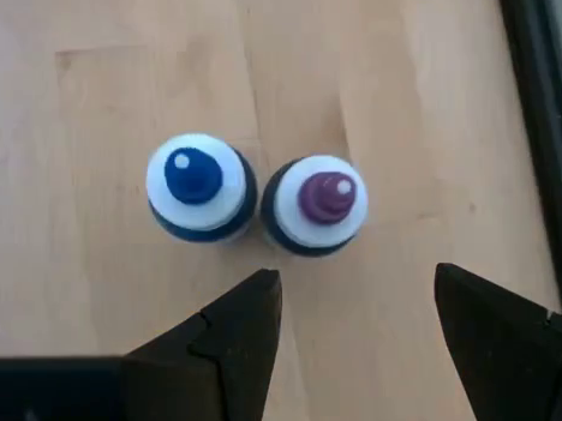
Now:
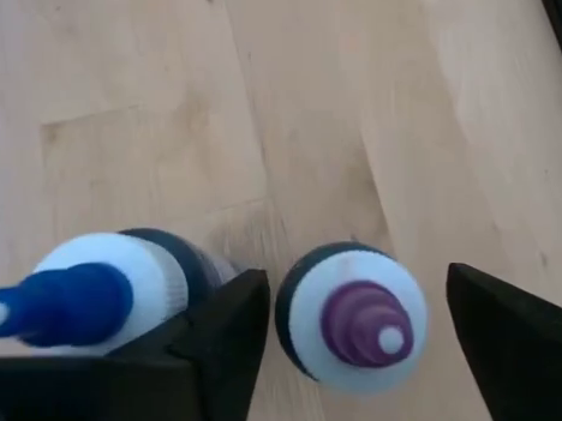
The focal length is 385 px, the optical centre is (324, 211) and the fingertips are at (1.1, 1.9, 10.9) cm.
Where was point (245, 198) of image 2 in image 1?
[238, 135]
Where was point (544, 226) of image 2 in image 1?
[475, 182]
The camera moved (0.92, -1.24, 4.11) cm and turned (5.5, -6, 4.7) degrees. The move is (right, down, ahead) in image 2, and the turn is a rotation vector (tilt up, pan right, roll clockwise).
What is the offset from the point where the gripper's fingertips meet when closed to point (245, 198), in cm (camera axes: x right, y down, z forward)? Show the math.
Same point in image 1: (238, 135)
Lens distortion: small
Corrected for the turn = (238, 135) rotated by (-5.5, 6, -4.7) degrees = (276, 179)
Shift in x = 276 - 245 = 31 px
Pixels from centre = 276 - 324 = -48 px
Depth = (focal length × move right - pixels from centre × move ahead) / shift = (385 × 0.92 - (-48) × 4.11) / 31 = (354.2 - (-197.28)) / 31 = 551.48 / 31 = 17.8 cm
Right of the camera = (x - centre x) × depth / focal length = (245 - 324) × 17.8 / 385 = -3.7 cm
Down from the camera = (y - centre y) × depth / focal length = (198 - 211) × 17.8 / 385 = -0.6 cm
From the fingertips = (right, down, depth) - fingertips = (-3.7, -0.6, 17.8) - (1.1, 1.9, 10.9) = (-4.8, -2.5, 6.9) cm
Between the fingers? no
